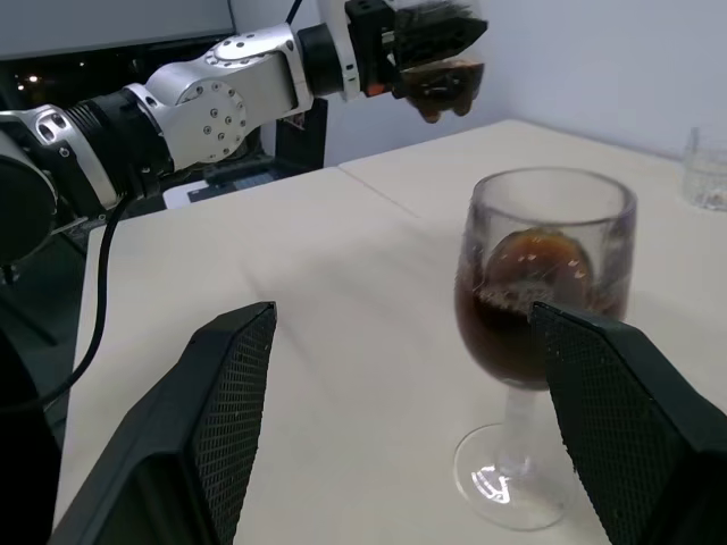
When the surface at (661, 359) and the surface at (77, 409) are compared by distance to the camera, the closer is the surface at (661, 359).
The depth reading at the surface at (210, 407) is six centimetres.
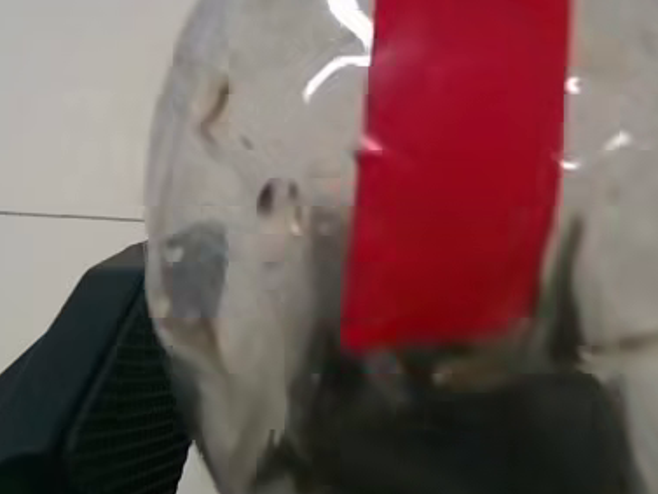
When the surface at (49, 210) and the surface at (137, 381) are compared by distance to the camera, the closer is the surface at (137, 381).
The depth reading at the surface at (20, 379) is seven centimetres.
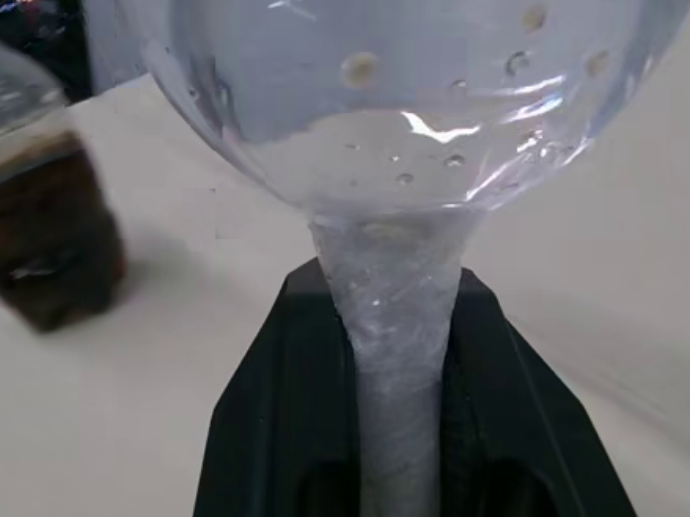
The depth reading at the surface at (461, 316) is seven centimetres.
